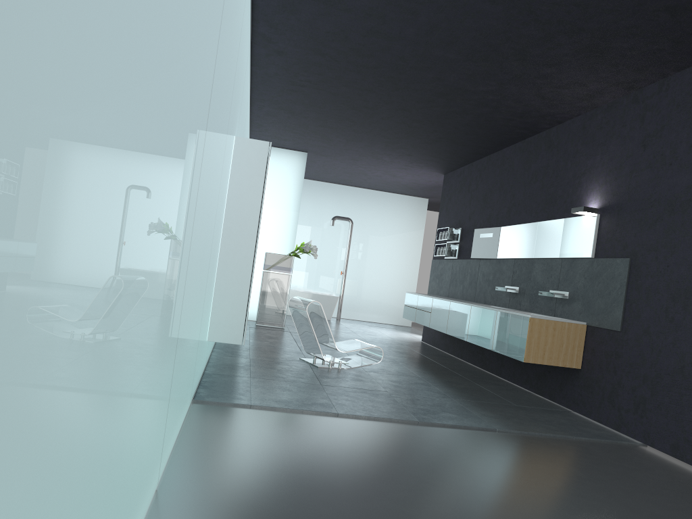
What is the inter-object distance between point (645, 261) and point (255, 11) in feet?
15.7

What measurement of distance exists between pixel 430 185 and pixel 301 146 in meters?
4.06

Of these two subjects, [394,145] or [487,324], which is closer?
[487,324]

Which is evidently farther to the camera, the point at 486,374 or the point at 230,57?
the point at 486,374

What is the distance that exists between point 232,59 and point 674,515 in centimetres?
442

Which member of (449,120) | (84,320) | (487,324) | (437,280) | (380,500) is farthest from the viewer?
(437,280)

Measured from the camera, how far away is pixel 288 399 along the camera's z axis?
575 cm

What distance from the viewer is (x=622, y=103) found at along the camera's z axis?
7.07m

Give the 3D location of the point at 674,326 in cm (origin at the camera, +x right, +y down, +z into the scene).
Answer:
(314, 51, 572)

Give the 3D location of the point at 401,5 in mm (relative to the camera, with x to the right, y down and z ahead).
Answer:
(512, -2456, 5502)

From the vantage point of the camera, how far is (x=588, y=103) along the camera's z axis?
7.45 m

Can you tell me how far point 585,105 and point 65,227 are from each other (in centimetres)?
769

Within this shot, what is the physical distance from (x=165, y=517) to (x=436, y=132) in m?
8.14

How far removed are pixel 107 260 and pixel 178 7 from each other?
94 cm

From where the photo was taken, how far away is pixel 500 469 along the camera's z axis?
4.47m

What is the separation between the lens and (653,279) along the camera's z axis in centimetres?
611

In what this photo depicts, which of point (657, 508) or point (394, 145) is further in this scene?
point (394, 145)

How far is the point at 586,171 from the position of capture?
7.63 metres

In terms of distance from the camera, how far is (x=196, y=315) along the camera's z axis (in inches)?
172

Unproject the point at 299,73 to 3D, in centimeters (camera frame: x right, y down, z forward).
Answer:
(-62, -260, 785)

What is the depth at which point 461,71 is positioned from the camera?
6962mm

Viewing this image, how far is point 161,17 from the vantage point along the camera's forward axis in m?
1.61

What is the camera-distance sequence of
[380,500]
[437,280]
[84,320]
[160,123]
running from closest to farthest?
[84,320]
[160,123]
[380,500]
[437,280]
